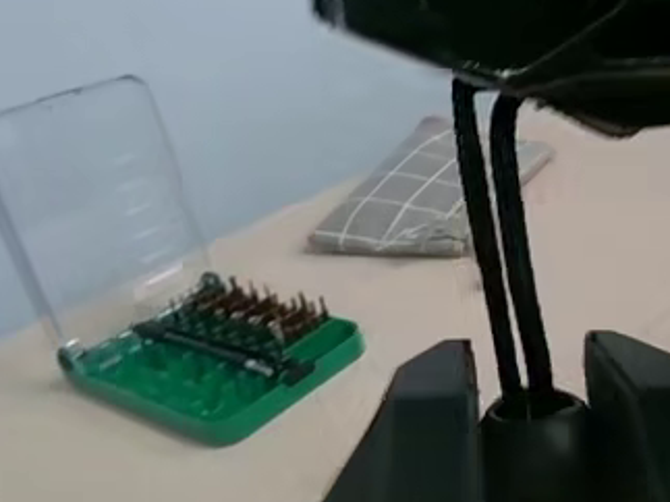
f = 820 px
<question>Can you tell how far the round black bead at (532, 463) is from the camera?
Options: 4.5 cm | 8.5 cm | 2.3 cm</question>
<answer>8.5 cm</answer>
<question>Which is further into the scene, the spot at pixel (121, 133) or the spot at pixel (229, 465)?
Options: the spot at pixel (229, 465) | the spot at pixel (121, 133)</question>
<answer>the spot at pixel (121, 133)</answer>
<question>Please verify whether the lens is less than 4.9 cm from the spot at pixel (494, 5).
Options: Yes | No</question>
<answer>No</answer>
